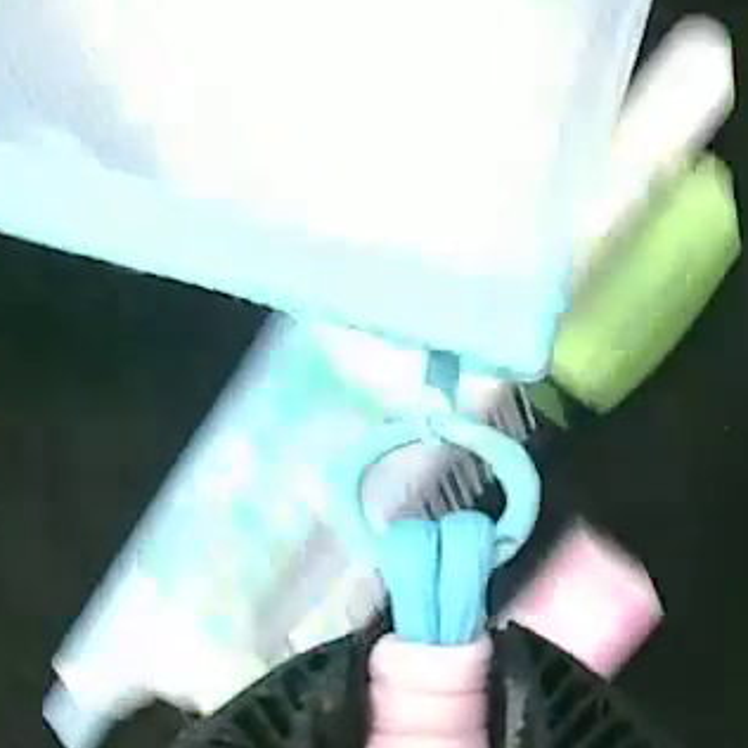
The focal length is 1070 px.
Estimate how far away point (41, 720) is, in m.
0.200
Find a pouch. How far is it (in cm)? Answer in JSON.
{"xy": [214, 93], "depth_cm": 17.2}
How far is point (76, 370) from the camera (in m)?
0.186
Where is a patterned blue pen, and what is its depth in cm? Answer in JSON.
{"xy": [214, 540], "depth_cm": 18.0}
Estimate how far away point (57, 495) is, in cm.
19.1
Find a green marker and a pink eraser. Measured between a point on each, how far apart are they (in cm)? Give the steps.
Green marker: at (652, 268), depth ≈ 17.9 cm
Pink eraser: at (581, 590), depth ≈ 18.9 cm
Gap in the image plane ≈ 5.6 cm
Depth gap = 18.9 - 17.9 = 1.0 cm
Straight-line distance = √(gap in the image plane² + depth gap²) = √(5.6² + 1.0²) = 5.7 cm
